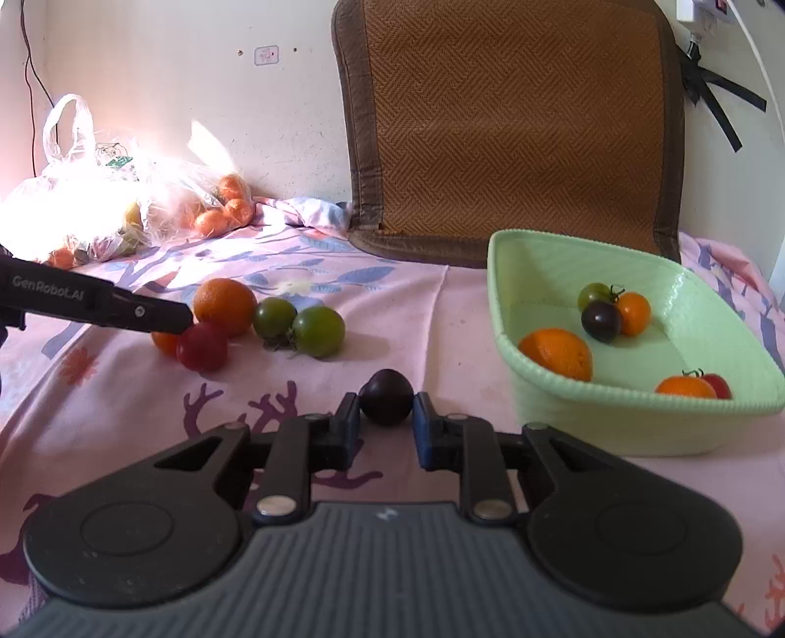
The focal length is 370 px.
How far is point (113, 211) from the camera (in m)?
0.35
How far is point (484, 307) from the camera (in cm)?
25.3
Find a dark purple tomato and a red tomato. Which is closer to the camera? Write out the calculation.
Dark purple tomato: at (386, 398), depth ≈ 13.3 cm
Red tomato: at (202, 346), depth ≈ 17.9 cm
Depths: 13.3 < 17.9
Closer to the camera: dark purple tomato
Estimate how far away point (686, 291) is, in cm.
20.2
